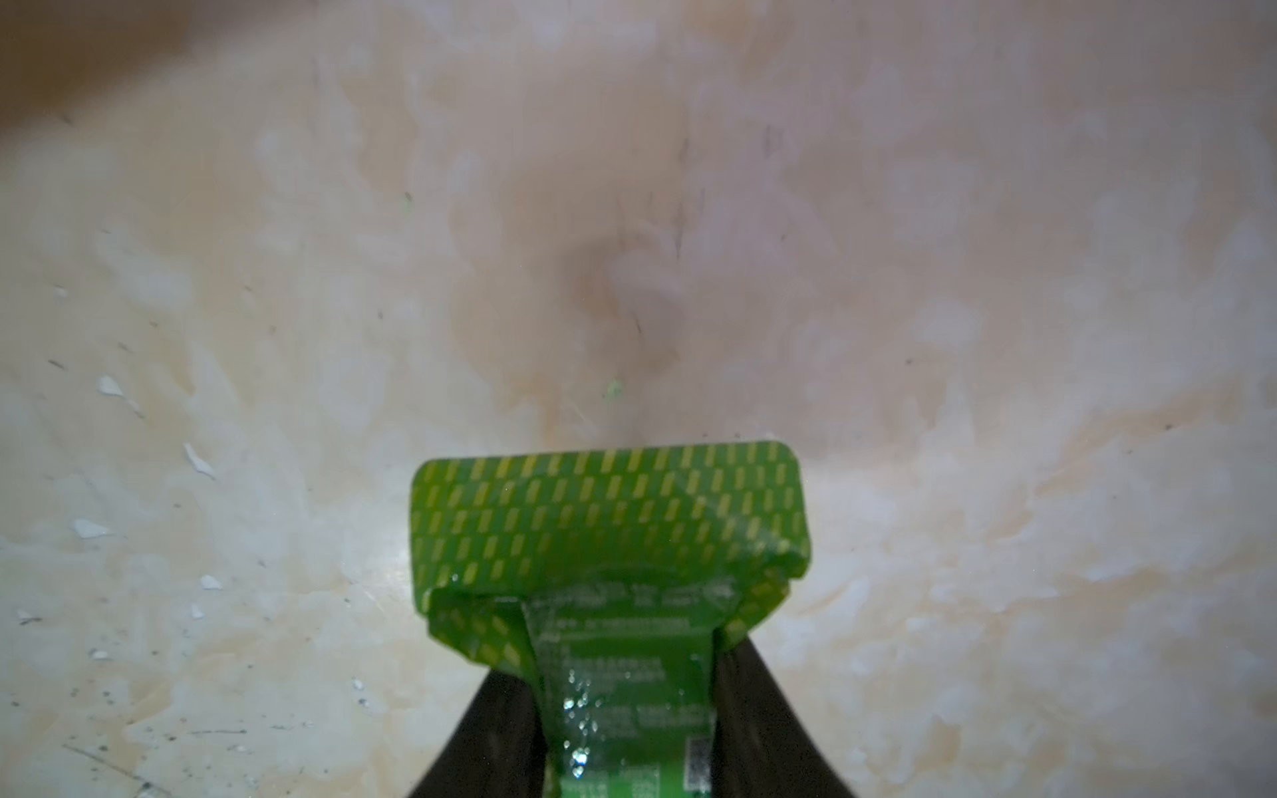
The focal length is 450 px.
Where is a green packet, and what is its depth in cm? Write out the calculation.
Location: (561, 560)
Edge pixels: (432, 635), (764, 617)
Span in the image = √((764 − 432)² + (635 − 617)²) = 332 px
Physical span ≈ 5.4 cm
Depth = focal length × physical span ÷ span in the image = 450 × 5.4 ÷ 332 = 7.3 cm
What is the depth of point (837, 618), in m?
0.15
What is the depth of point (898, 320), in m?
0.12
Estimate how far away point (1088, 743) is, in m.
0.16
